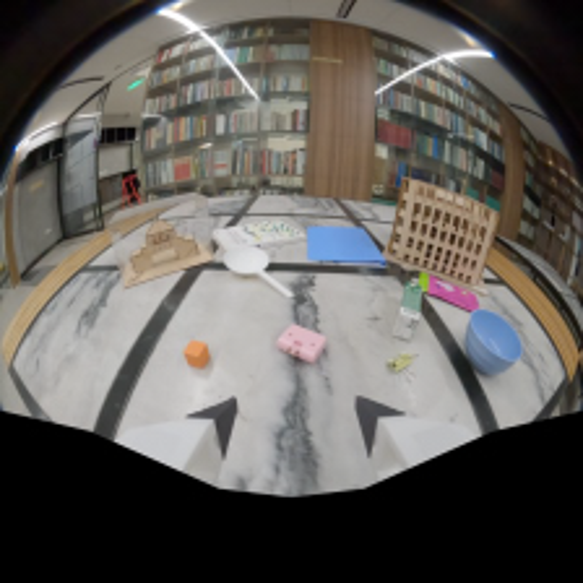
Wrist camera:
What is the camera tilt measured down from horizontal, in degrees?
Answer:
33 deg
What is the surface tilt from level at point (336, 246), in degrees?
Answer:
2 deg
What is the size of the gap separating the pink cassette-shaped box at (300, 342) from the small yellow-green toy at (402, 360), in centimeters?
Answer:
10 cm
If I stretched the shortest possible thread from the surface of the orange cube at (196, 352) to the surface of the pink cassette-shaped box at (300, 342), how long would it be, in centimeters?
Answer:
10 cm
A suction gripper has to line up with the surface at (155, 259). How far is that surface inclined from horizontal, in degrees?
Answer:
85 deg
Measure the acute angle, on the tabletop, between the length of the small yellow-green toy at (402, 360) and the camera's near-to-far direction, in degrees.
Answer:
66 deg
